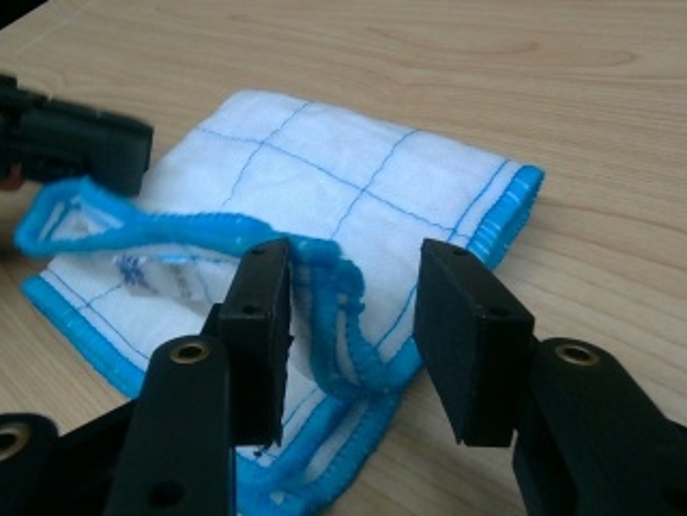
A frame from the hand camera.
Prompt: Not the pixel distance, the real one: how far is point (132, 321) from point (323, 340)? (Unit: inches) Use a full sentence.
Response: The actual distance between point (132, 321) and point (323, 340) is close to 2.9 inches.

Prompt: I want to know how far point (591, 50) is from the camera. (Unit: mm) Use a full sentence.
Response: The z-distance from the camera to point (591, 50) is 226 millimeters.

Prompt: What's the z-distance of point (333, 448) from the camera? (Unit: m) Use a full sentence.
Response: The range from the camera to point (333, 448) is 0.129 meters.

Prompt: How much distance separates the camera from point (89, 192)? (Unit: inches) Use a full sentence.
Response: The distance between the lens and point (89, 192) is 5.9 inches.

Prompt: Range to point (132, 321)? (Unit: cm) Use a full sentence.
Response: The depth of point (132, 321) is 15.4 centimeters.

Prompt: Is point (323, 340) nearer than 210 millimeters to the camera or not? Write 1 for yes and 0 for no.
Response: 1

